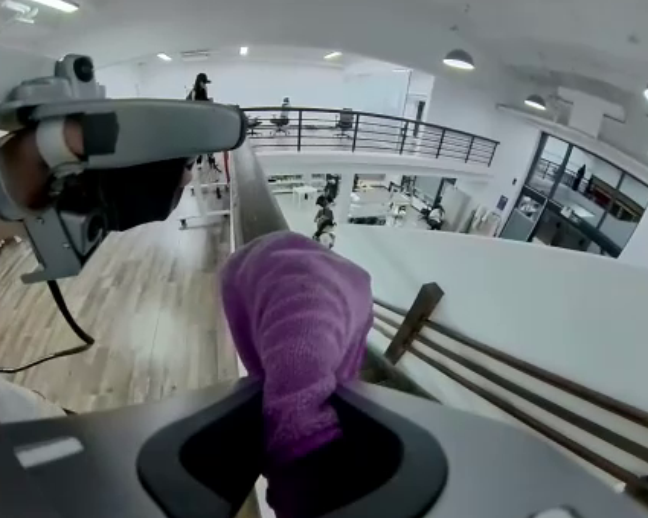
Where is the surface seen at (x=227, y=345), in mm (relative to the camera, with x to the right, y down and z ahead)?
(-531, 484, 1164)

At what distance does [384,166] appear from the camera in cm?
500.3

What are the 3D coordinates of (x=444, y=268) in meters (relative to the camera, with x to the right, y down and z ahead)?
(0.991, 0.078, 1.797)

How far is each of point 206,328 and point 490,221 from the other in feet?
26.178

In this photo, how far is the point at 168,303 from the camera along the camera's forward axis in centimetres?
132.8

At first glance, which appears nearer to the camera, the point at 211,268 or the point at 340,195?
the point at 211,268

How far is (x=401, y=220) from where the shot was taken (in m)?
6.781

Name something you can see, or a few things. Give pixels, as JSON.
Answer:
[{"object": "fabric", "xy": [295, 308]}]

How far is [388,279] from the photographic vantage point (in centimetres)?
255.5

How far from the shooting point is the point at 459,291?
1.659 meters

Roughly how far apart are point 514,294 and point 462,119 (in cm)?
596.6

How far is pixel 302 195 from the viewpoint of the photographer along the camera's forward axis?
8.328 meters

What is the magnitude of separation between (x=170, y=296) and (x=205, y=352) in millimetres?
570

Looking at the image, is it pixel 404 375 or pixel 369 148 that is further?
pixel 369 148

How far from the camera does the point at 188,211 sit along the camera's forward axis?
7.892 feet

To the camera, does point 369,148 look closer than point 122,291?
No

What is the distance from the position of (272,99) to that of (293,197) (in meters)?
3.515

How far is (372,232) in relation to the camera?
9.074ft
